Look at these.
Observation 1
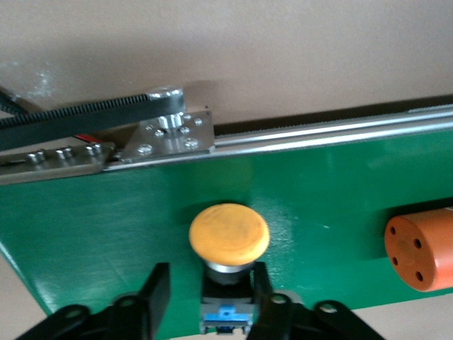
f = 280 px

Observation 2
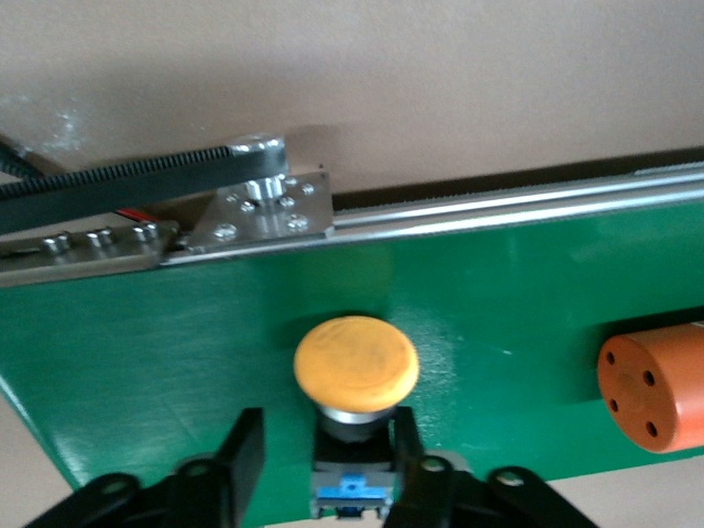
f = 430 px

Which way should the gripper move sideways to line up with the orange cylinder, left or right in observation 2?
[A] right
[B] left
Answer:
A
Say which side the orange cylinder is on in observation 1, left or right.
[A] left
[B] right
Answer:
B
